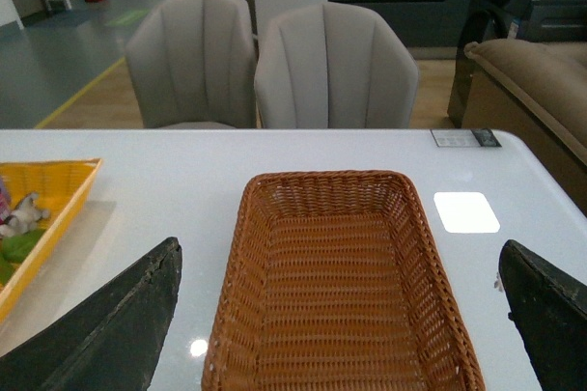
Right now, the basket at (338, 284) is forty-one centimetres from the gripper tips.
